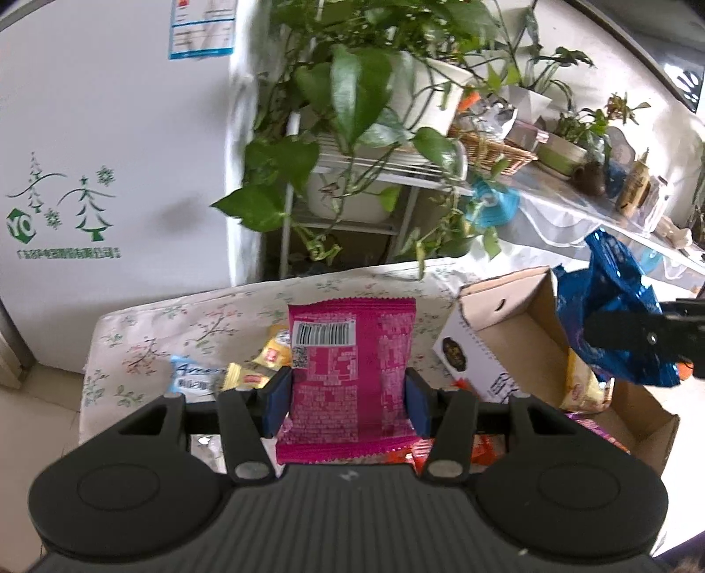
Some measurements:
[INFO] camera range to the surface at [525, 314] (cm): 42.8
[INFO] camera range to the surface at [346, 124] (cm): 25.1
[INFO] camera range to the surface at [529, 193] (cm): 50.2
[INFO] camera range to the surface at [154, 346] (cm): 31.3
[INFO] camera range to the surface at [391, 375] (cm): 14.9
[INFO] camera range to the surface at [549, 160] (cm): 69.1
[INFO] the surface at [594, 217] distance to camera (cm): 52.5
